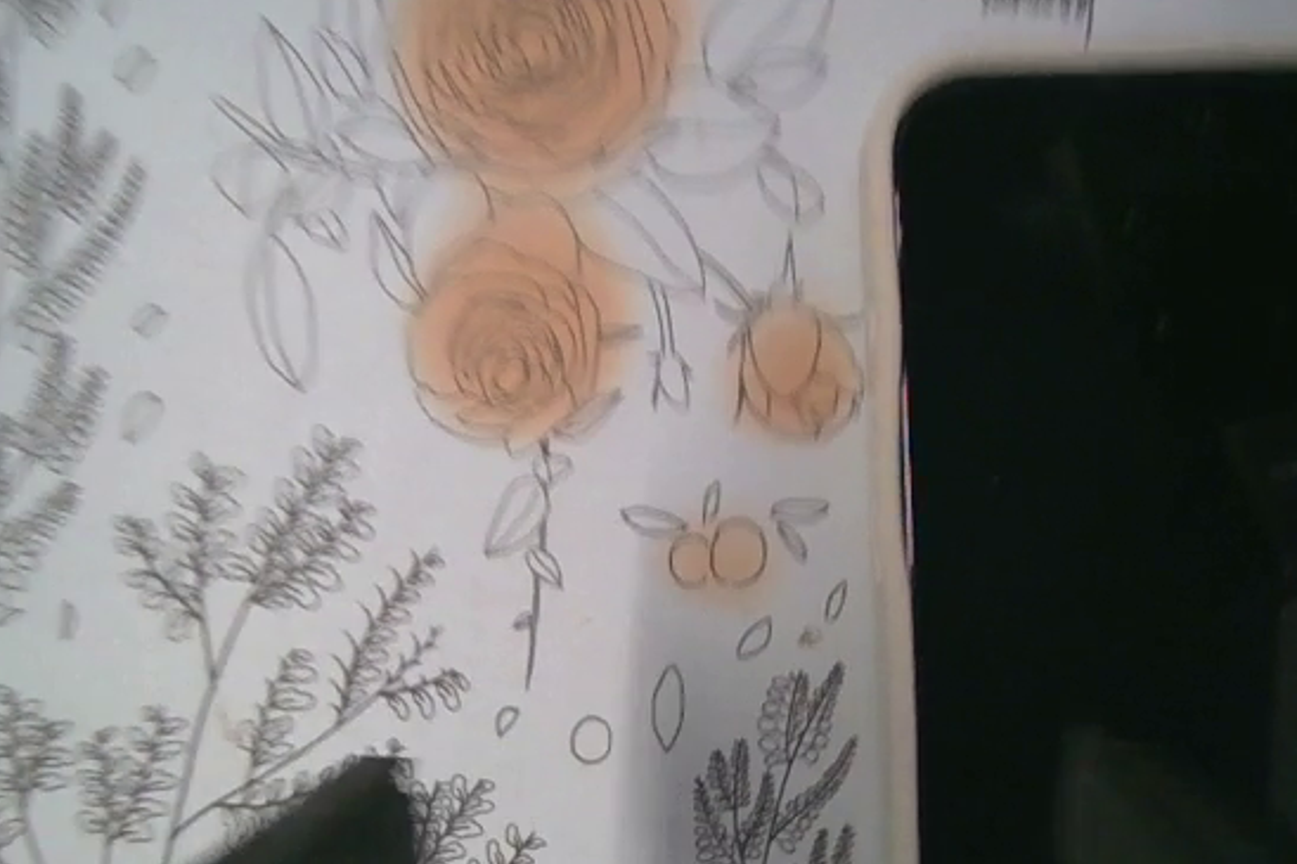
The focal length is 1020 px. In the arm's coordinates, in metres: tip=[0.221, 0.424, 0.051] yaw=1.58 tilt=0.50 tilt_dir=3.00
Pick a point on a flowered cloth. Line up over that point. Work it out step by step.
Flowered cloth: pixel (91, 344)
Where the gripper would land: (741, 712)
Offset right in the image ≈ -0.088 m
Offset up in the image ≈ 0.050 m
Image right, in the arm's axes = (cos(yaw), sin(yaw)) = (cos(1.58), sin(1.58)) = (-0.009, 1.000)
Image up, in the arm's axes = (-sin(yaw), cos(yaw)) = (-1.000, -0.009)
Move = offset right · image right + offset up · image up = -0.088 · (-0.009, 1.000) + 0.050 · (-1.000, -0.009) = (-0.049, -0.088) m
New position = tip + move = (0.221, 0.424) + (-0.049, -0.088) = (0.172, 0.336) m
Length of the move = √((-0.049)² + (-0.088)²) = 0.101 m
Lined up to begin with (within 0.02 m)? 0.101 ≥ 0.02, so no
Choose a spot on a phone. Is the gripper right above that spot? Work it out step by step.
Phone: pixel (1153, 510)
Where the gripper would land: (741, 712)
Offset right in the image ≈ 0.057 m
Offset up in the image ≈ 0.027 m
Image right, in the arm's axes = (cos(yaw), sin(yaw)) = (cos(1.58), sin(1.58)) = (-0.009, 1.000)
Image up, in the arm's axes = (-sin(yaw), cos(yaw)) = (-1.000, -0.009)
Move = offset right · image right + offset up · image up = 0.057 · (-0.009, 1.000) + 0.027 · (-1.000, -0.009) = (-0.028, 0.057) m
New position = tip + move = (0.221, 0.424) + (-0.028, 0.057) = (0.193, 0.481) m
Length of the move = √((-0.028)² + 0.057²) = 0.064 m
Lined up (within 0.02 m)? 0.064 ≥ 0.02, so no
